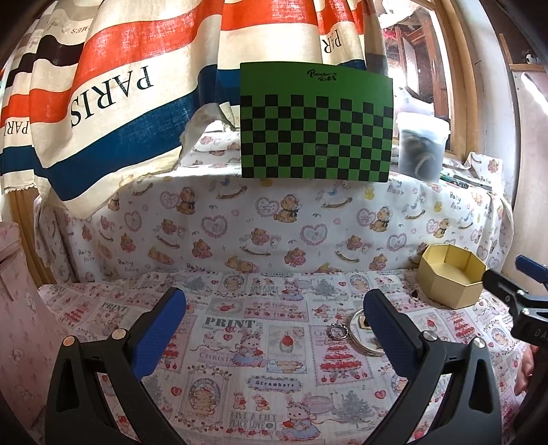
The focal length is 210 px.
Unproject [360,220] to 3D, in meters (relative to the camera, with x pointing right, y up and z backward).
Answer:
(0.118, 0.011, -0.265)

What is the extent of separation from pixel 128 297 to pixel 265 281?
201mm

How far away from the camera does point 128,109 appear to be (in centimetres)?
18.0

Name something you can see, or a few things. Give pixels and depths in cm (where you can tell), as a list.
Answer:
- round bangle (363, 334)
- pink bag (14, 308)
- silver ring (339, 331)
- green checkered board (315, 127): 19.8 cm

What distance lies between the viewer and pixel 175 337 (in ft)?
0.588

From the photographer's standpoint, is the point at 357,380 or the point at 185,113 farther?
the point at 185,113

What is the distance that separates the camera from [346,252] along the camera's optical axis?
0.288 metres

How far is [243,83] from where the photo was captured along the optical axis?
177 mm

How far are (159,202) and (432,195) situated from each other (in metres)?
0.392

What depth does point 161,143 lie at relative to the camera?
227mm

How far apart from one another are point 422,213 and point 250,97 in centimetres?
28.3

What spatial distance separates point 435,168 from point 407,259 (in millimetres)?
155

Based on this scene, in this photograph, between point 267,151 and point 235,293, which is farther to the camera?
point 235,293

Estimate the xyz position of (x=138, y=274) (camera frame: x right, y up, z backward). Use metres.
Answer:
(-0.231, -0.078, -0.302)

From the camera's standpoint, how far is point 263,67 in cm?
16.9

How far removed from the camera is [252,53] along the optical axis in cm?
24.2

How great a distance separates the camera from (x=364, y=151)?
0.680ft

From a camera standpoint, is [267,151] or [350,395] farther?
[267,151]
